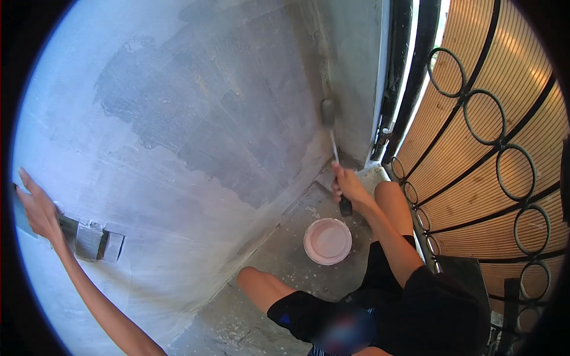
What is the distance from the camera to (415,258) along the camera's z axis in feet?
1.052

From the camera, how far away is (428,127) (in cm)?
35.3

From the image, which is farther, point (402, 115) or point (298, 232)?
point (298, 232)

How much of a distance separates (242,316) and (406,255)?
0.830 meters

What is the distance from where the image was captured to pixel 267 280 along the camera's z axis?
567 millimetres

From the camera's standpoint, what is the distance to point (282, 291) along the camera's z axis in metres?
0.532

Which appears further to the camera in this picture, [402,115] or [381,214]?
[402,115]

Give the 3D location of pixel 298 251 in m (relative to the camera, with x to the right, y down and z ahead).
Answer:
(0.016, 0.312, 0.766)

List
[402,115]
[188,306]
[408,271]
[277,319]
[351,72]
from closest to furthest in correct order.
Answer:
[408,271], [351,72], [402,115], [277,319], [188,306]

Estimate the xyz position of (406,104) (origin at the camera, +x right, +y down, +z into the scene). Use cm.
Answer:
(28.8, -19.7, 37.8)

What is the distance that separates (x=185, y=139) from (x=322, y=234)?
0.629 metres

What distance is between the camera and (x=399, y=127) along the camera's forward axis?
1.576 feet

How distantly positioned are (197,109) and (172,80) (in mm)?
70

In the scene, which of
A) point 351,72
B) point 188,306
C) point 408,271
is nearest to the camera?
point 408,271

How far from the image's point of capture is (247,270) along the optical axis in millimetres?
610

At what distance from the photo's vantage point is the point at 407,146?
50.4 cm

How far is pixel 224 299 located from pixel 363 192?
84.9 centimetres

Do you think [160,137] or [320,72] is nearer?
[160,137]

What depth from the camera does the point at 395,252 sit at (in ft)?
1.141

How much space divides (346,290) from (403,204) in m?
0.473

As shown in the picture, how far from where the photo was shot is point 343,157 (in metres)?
0.805

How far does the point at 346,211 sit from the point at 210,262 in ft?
1.675

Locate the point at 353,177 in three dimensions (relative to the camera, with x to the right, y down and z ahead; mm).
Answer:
(141, -8, 426)
